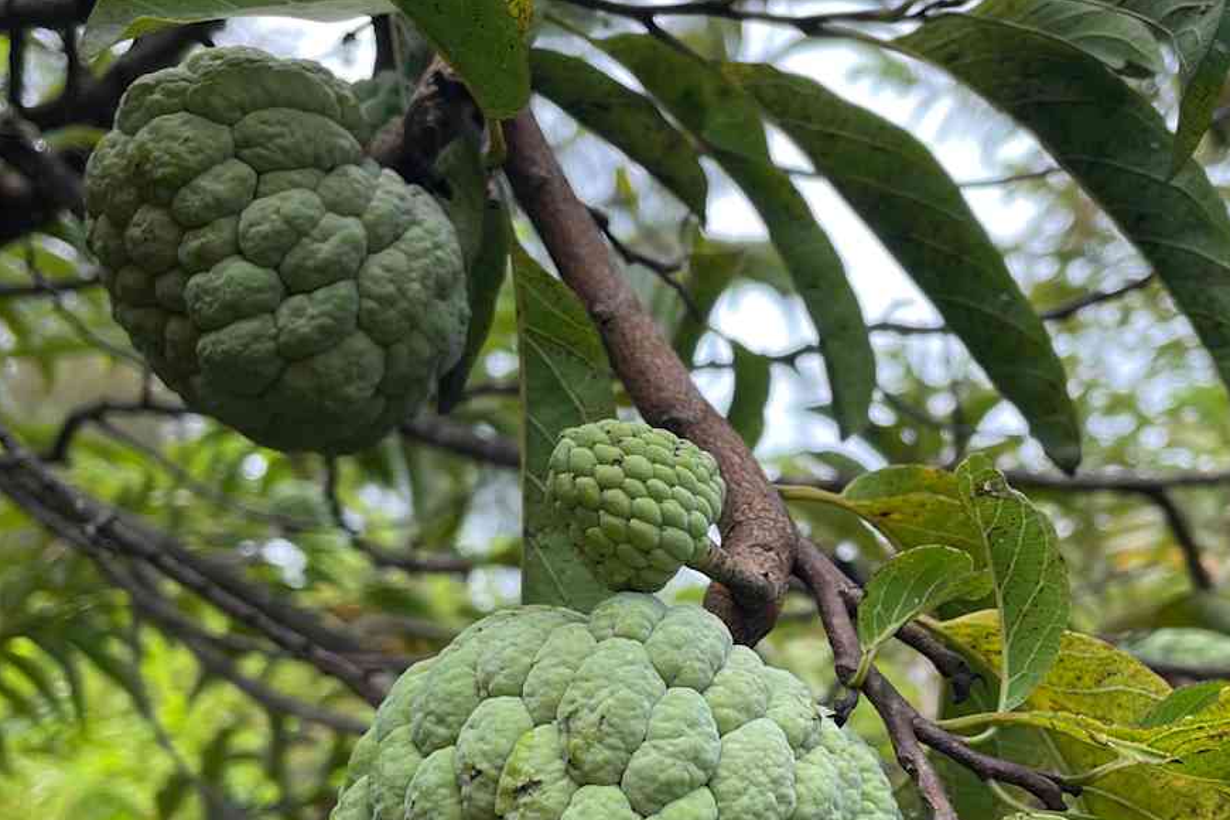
The width of the thick woody branch located at column 659, row 379 is 0.010 m.
